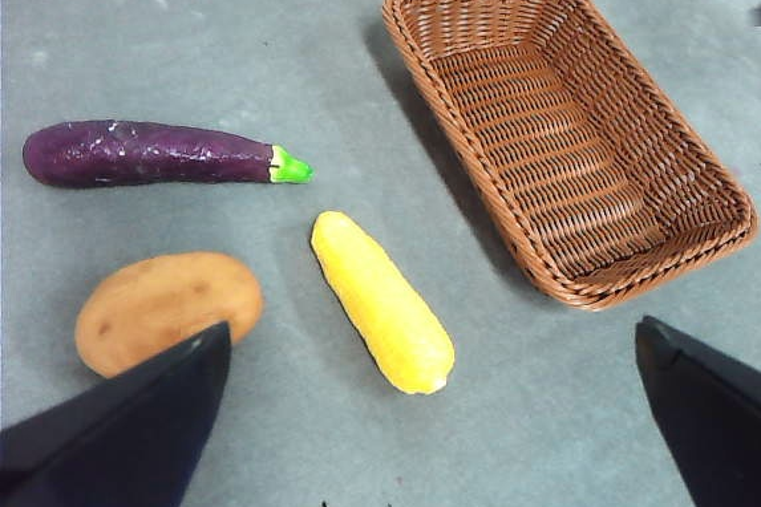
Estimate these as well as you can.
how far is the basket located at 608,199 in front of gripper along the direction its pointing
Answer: About 34.9 cm.
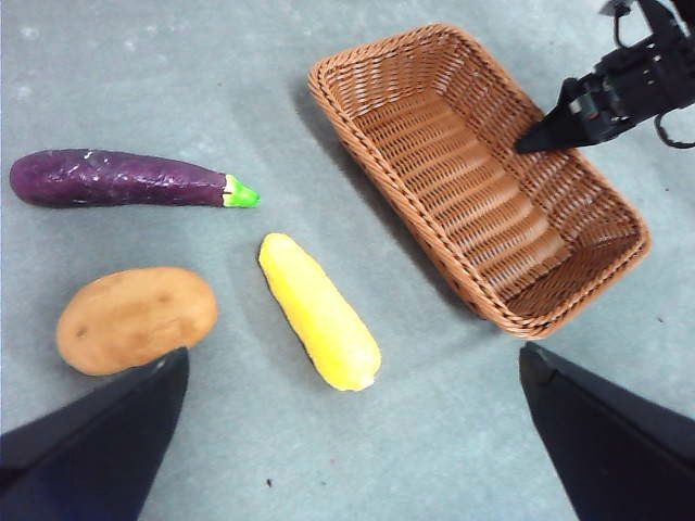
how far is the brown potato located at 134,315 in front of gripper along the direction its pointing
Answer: About 14.8 cm.
